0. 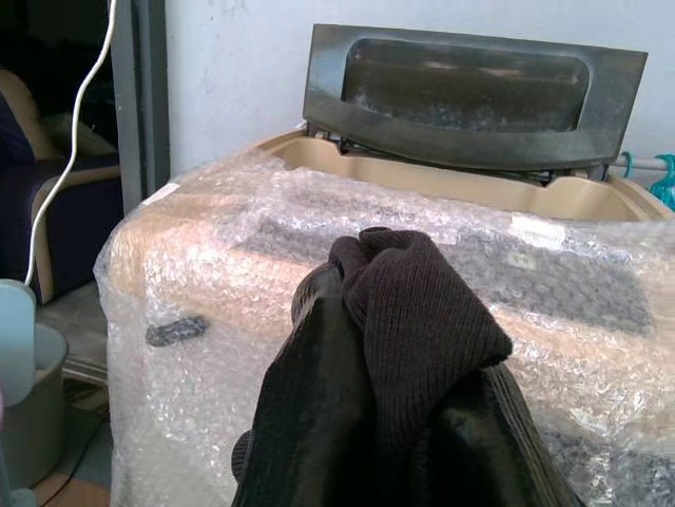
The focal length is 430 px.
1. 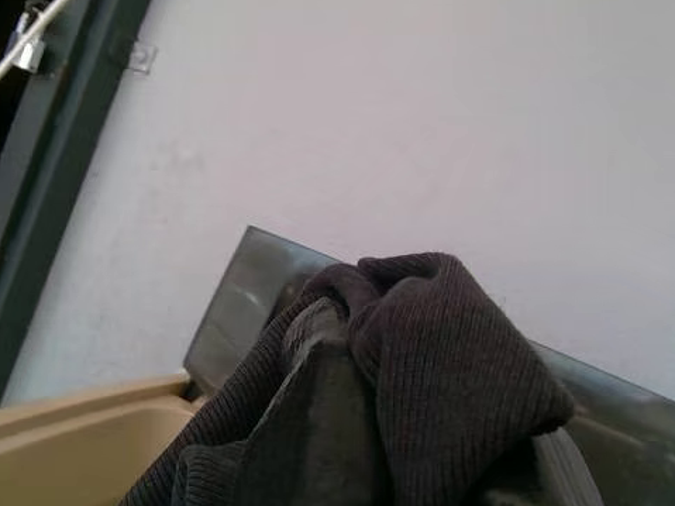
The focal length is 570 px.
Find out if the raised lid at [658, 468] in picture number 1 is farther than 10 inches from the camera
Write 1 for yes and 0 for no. 1
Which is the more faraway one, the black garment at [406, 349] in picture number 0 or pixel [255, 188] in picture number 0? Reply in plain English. Pixel [255, 188] in picture number 0 is further.
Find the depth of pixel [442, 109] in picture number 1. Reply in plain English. 21.9 inches from the camera.
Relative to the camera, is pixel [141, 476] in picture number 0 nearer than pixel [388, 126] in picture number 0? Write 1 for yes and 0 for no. 1
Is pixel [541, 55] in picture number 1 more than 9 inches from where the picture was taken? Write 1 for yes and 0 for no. 1
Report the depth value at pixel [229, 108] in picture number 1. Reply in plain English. Around 26.7 inches.
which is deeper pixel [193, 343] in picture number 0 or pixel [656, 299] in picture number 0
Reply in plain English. Pixel [193, 343] in picture number 0 is more distant.
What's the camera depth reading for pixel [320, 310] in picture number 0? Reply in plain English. 2.6 inches from the camera.
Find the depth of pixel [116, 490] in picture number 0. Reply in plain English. That's 15.8 inches.
